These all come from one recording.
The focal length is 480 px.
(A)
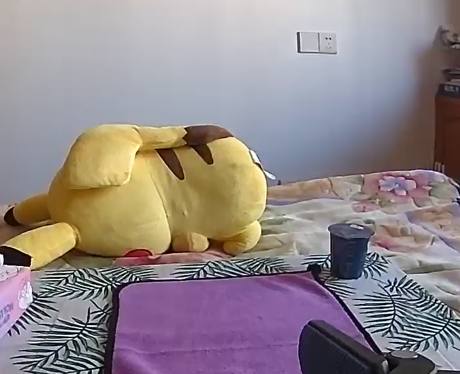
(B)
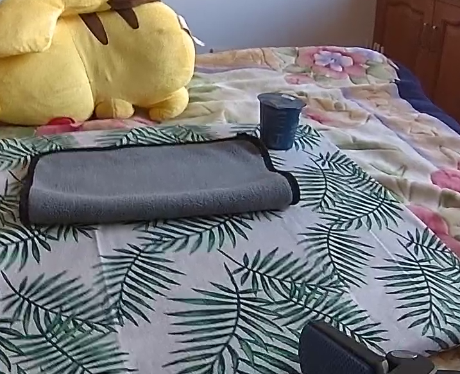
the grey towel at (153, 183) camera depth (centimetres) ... 51.4
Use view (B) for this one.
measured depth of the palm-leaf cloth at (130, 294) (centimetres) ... 36.8
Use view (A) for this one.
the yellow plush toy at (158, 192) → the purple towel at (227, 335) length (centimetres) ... 34.8
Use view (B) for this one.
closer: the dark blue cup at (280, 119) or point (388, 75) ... dark blue cup at (280, 119)
